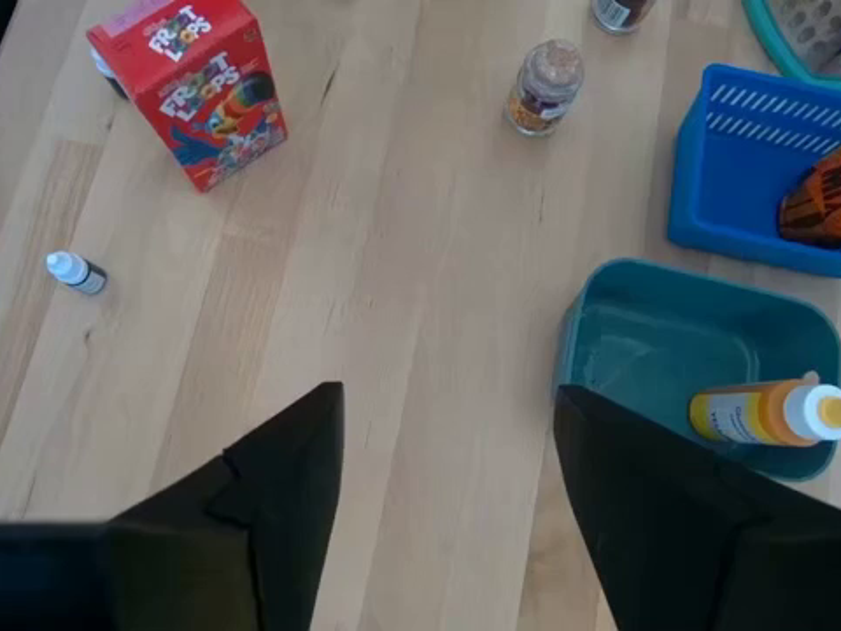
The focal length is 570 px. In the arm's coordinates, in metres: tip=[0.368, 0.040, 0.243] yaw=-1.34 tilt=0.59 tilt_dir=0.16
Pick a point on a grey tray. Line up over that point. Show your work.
Grey tray: pixel (685, 358)
Spot straight below the gripper: (401, 435)
Offset right in the picture ≈ 0.188 m
Offset up in the picture ≈ 0.050 m
Picture right, in the arm's axes = (cos(yaw), sin(yaw)) = (cos(-1.34), sin(-1.34)) = (0.229, -0.973)
Picture up, in the arm's axes = (-sin(yaw), cos(yaw)) = (0.973, 0.229)
Move = offset right × picture right + offset up × picture up = 0.188 × (0.229, -0.973) + 0.050 × (0.973, 0.229) = (0.092, -0.171) m
Target = tip + move = (0.368, 0.040) + (0.092, -0.171) = (0.460, -0.131) m
Length of the move = √(0.092² + (-0.171)²) = 0.194 m
Lined up already (within 0.02 m)? 0.194 ≥ 0.02, so no
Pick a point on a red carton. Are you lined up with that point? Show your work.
Red carton: pixel (188, 97)
Spot straight below the gripper: (401, 435)
Offset right in the picture ≈ -0.114 m
Offset up in the picture ≈ 0.170 m
Picture right, in the arm's axes = (cos(yaw), sin(yaw)) = (cos(-1.34), sin(-1.34)) = (0.229, -0.973)
Picture up, in the arm's axes = (-sin(yaw), cos(yaw)) = (0.973, 0.229)
Move = offset right × picture right + offset up × picture up = -0.114 × (0.229, -0.973) + 0.170 × (0.973, 0.229) = (0.139, 0.150) m
Target = tip + move = (0.368, 0.040) + (0.139, 0.150) = (0.507, 0.190) m
Length of the move = √(0.139² + 0.150²) = 0.205 m
Lined up (within 0.02 m)? 0.205 ≥ 0.02, so no
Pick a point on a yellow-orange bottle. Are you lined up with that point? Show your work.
Yellow-orange bottle: pixel (771, 416)
Spot straight below the gripper: (401, 435)
Offset right in the picture ≈ 0.191 m
Offset up in the picture ≈ 0.009 m
Picture right, in the arm's axes = (cos(yaw), sin(yaw)) = (cos(-1.34), sin(-1.34)) = (0.229, -0.973)
Picture up, in the arm's axes = (-sin(yaw), cos(yaw)) = (0.973, 0.229)
Move = offset right × picture right + offset up × picture up = 0.191 × (0.229, -0.973) + 0.009 × (0.973, 0.229) = (0.052, -0.184) m
Target = tip + move = (0.368, 0.040) + (0.052, -0.184) = (0.420, -0.144) m
Length of the move = √(0.052² + (-0.184)²) = 0.191 m
Lined up (within 0.02 m)? 0.191 ≥ 0.02, so no
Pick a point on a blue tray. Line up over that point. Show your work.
Blue tray: pixel (801, 167)
Spot straight below the gripper: (401, 435)
Offset right in the picture ≈ 0.289 m
Offset up in the picture ≈ 0.189 m
Picture right, in the arm's axes = (cos(yaw), sin(yaw)) = (cos(-1.34), sin(-1.34)) = (0.229, -0.973)
Picture up, in the arm's axes = (-sin(yaw), cos(yaw)) = (0.973, 0.229)
Move = offset right × picture right + offset up × picture up = 0.289 × (0.229, -0.973) + 0.189 × (0.973, 0.229) = (0.250, -0.238) m
Target = tip + move = (0.368, 0.040) + (0.250, -0.238) = (0.618, -0.198) m
Length of the move = √(0.250² + (-0.238)²) = 0.345 m
Lined up already (within 0.02 m)? 0.345 ≥ 0.02, so no
